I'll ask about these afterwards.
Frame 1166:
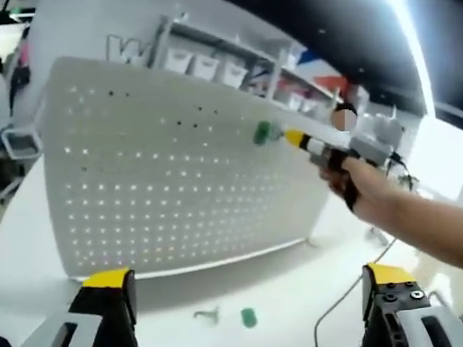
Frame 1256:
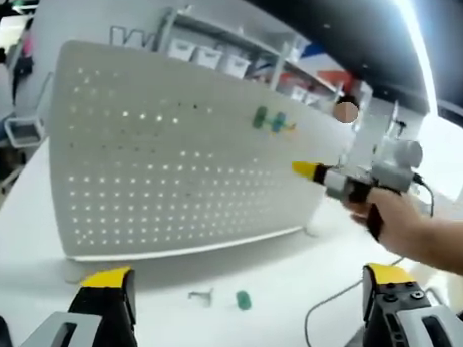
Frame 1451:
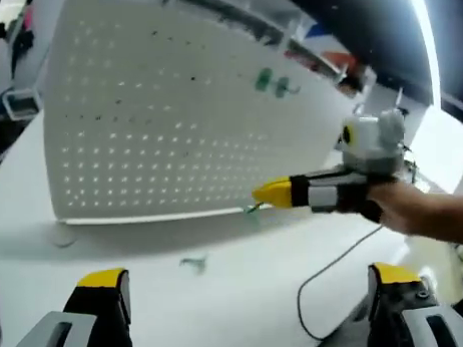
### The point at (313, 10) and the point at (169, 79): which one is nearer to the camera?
the point at (169, 79)

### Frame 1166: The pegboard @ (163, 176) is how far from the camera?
31.2 centimetres

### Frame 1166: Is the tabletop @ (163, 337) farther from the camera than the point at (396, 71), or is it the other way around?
the point at (396, 71)

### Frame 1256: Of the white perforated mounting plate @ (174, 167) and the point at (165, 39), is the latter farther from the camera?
yes

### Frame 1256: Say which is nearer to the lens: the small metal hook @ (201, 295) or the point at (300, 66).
the small metal hook @ (201, 295)

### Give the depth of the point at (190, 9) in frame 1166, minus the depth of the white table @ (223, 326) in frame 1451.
189.7 centimetres

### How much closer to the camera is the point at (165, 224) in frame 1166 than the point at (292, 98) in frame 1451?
6.7 centimetres

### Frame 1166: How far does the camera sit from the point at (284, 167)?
45.1 centimetres

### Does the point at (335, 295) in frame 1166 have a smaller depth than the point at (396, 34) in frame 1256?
yes

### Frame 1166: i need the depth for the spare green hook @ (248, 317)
33.7 centimetres

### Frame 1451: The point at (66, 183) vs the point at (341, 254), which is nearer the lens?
the point at (66, 183)

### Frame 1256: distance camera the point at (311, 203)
64.7 centimetres

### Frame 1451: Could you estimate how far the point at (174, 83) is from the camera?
28.5 centimetres

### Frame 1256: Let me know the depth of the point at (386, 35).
199.7 centimetres

